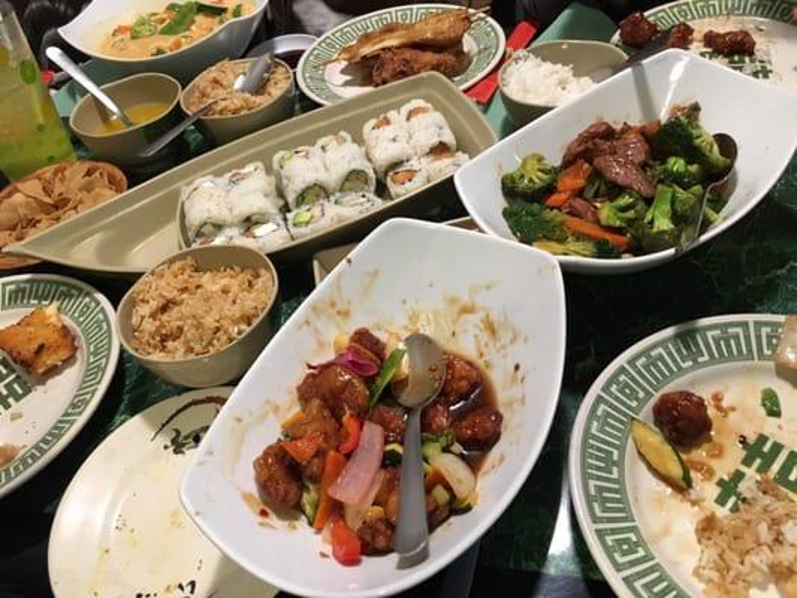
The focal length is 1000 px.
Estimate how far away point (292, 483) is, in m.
0.65
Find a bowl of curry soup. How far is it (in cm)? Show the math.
Position in the image: (138, 108)
Opposite edges: (84, 142), (181, 87)
Apparent span = sqrt((181 - 84)^2 + (142 - 87)^2) = 112 px
Real span ≈ 11.9 cm
Depth = focal length * real span / apparent span = 1000 * 11.9 / 112 = 106.2 cm
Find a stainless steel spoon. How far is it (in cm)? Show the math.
Position in the image: (411, 456)
Opposite edges: (405, 558), (423, 337)
Apparent span = sqrt((423 - 405)^2 + (558 - 337)^2) = 222 px
Real span ≈ 14.8 cm
Depth = focal length * real span / apparent span = 1000 * 14.8 / 222 = 66.7 cm
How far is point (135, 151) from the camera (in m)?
1.01
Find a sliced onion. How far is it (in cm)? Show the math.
Position in the image: (361, 467)
Opposite edges: (343, 503), (379, 425)
Apparent span = sqrt((379 - 343)^2 + (503 - 425)^2) = 86 px
Real span ≈ 5.6 cm
Depth = focal length * real span / apparent span = 1000 * 5.6 / 86 = 65.1 cm
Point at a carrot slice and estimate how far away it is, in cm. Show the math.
Position in the image: (326, 482)
Opposite edges: (319, 528), (335, 450)
Apparent span = sqrt((335 - 319)^2 + (528 - 450)^2) = 80 px
Real span ≈ 5.2 cm
Depth = focal length * real span / apparent span = 1000 * 5.2 / 80 = 65.0 cm
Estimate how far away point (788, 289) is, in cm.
78.3
